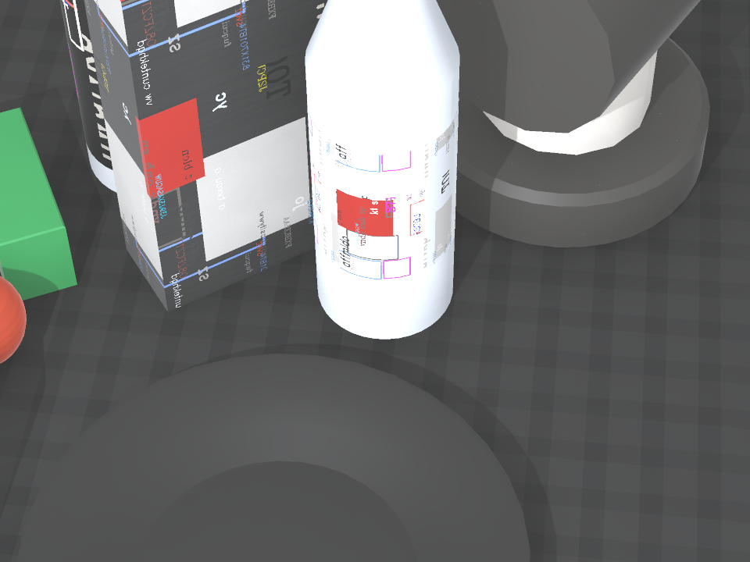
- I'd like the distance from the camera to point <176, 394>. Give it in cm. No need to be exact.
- ~78 centimetres
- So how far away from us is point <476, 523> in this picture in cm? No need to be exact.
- ~75 centimetres
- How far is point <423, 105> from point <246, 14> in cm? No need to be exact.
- ~8 centimetres
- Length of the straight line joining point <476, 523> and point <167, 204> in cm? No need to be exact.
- ~18 centimetres
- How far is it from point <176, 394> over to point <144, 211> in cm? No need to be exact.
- ~8 centimetres
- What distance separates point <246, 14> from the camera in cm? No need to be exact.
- ~73 centimetres
